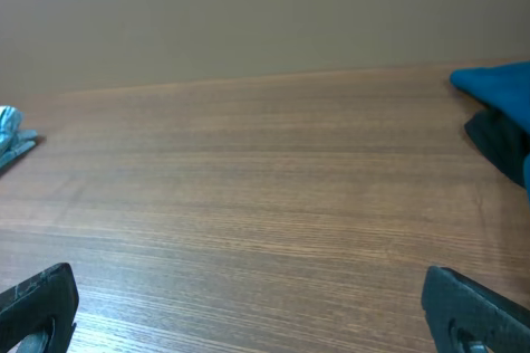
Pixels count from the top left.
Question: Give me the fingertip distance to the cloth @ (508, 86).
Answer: about 0.447 m

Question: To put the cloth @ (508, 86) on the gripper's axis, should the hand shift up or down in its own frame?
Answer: down

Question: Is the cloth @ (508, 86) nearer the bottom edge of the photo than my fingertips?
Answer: no

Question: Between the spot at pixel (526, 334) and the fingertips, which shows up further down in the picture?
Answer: the spot at pixel (526, 334)

